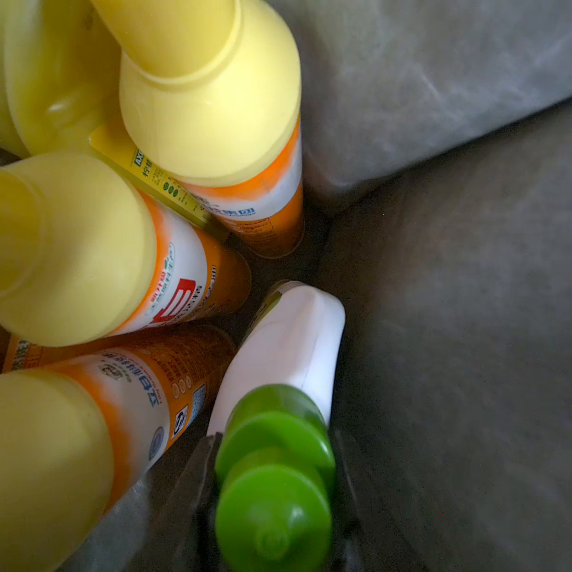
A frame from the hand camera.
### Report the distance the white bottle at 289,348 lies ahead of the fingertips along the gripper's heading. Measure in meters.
0.028

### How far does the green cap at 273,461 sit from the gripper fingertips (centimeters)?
2.6

